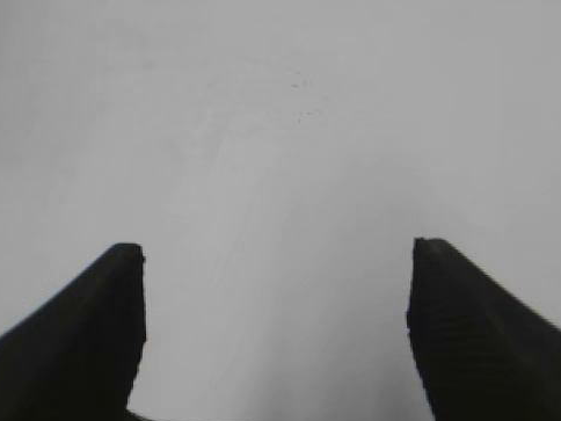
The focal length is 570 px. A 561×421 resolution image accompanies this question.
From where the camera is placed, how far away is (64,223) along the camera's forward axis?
0.392 metres

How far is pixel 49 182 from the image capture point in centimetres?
41.0

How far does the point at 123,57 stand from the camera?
478 mm

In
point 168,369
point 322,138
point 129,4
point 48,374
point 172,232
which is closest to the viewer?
point 48,374

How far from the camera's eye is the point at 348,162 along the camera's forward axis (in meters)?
0.416

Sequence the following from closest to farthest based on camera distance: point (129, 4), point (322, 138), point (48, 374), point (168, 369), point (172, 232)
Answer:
point (48, 374)
point (168, 369)
point (172, 232)
point (322, 138)
point (129, 4)

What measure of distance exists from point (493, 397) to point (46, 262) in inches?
13.57

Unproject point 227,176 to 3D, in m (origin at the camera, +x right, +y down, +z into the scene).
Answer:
(-0.038, -0.024, 0.411)

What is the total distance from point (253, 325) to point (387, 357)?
0.082m

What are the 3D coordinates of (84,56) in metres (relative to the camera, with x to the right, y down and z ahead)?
(-0.168, -0.132, 0.480)

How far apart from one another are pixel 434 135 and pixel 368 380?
19.3 centimetres

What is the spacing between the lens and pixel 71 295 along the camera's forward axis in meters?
0.096

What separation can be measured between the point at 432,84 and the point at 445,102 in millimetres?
22

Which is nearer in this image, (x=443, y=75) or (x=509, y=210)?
(x=509, y=210)

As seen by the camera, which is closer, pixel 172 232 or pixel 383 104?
pixel 172 232

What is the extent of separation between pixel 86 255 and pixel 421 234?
222mm

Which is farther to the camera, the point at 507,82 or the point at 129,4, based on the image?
the point at 129,4

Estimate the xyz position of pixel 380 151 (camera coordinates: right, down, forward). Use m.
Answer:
(0.075, -0.044, 0.421)

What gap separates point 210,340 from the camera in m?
0.348

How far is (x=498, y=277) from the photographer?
14.45 inches

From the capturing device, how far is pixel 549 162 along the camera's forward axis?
1.359ft

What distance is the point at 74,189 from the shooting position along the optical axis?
0.406m

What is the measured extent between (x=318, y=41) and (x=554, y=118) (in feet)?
0.659
